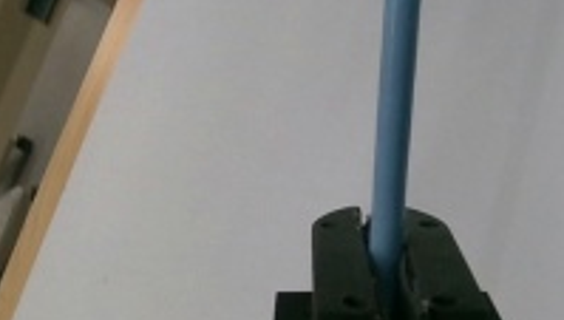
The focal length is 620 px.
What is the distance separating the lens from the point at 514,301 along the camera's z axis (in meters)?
0.189

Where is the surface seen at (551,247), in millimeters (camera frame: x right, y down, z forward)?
(85, 28, 189)

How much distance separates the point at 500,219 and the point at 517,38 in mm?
72

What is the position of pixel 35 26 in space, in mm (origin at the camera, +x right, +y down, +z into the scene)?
(-557, -298, 1462)

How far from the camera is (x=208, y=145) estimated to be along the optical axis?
342mm

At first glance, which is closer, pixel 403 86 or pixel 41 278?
pixel 403 86

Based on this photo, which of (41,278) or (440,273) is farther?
(41,278)

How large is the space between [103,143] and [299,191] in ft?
0.658

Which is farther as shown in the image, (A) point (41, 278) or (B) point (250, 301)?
(A) point (41, 278)

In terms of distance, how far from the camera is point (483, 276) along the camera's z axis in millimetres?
200

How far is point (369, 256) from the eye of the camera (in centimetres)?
9.4

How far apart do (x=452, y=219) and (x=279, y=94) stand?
12.8 centimetres

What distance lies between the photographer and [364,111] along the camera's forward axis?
0.271 metres

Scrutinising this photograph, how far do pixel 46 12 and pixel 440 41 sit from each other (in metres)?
1.392

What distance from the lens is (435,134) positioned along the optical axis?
23.9 centimetres

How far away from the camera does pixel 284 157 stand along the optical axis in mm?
294

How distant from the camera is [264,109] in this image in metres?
0.321

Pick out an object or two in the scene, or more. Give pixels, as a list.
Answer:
- blue wire (398, 55)
